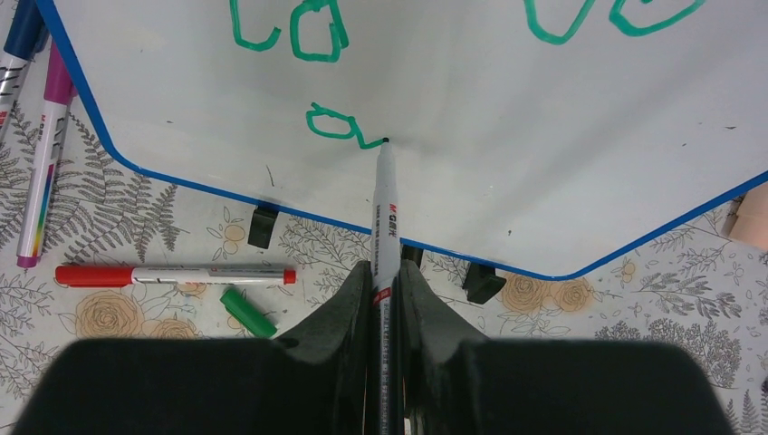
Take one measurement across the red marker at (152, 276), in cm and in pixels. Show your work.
True span ≈ 14.1 cm
Opposite edges: (55, 276), (295, 276)
Apparent span = 295 - 55 = 240 px
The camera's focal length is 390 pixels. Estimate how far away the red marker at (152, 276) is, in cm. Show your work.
Depth = focal length * true span / apparent span = 390 * 14.1 / 240 = 22.9 cm
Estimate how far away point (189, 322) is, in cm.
26.1
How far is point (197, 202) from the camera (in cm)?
25.0
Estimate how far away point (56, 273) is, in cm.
23.3
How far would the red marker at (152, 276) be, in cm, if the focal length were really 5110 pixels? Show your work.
Depth = focal length * true span / apparent span = 5110 * 14.1 / 240 = 300.2 cm
